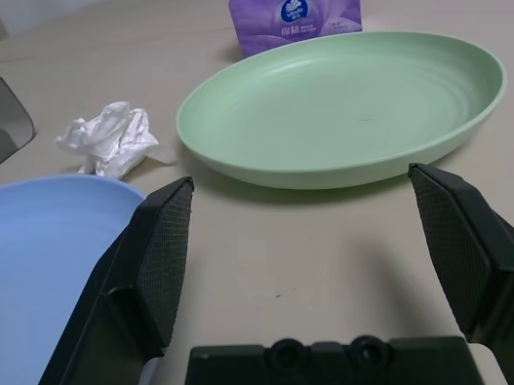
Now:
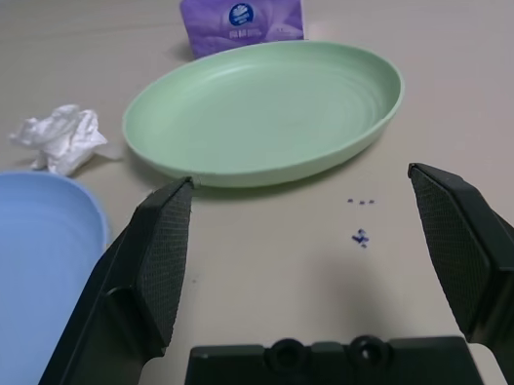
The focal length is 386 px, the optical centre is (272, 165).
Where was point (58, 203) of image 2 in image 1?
[108, 210]
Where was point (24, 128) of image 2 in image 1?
[72, 129]
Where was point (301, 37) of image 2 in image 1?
[360, 30]
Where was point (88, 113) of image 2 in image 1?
[138, 112]
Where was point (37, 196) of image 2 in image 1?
[85, 202]
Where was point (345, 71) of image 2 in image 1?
[419, 61]
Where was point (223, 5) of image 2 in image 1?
[276, 0]
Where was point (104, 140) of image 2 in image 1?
[155, 142]
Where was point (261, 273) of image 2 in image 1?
[358, 292]
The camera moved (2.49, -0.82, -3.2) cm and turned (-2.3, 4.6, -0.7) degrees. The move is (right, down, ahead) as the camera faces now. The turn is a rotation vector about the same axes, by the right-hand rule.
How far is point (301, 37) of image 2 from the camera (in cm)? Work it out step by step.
Same point in image 1: (360, 30)
Lens distortion: small
Corrected for the turn = (360, 30) rotated by (2.3, -4.6, 0.7) degrees = (331, 15)
Parallax in x = 331 − 301 = 30 px
Pixels from centre = 331 − 272 = 59 px
Depth = (focal length × move right − pixels from centre × move ahead) ÷ parallax = (386 × 2.49 − 59 × (-3.2)) ÷ 30 = (961.14 − (-188.8)) ÷ 30 = 1149.94 ÷ 30 = 38.3 cm
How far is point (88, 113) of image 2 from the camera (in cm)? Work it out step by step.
Same point in image 1: (138, 112)
Lens distortion: small
Corrected for the turn = (138, 112) rotated by (2.3, -4.6, 0.7) degrees = (102, 92)
Parallax in y = 92 − 113 = -21 px
Pixels from centre = 92 − 165 = -73 px
Depth = (focal length × move down − pixels from centre × move ahead) ÷ parallax = (386 × (-0.82) − (-73) × (-3.2)) ÷ (-21) = (-316.52 − 233.6) ÷ (-21) = -550.12 ÷ (-21) = 26.2 cm
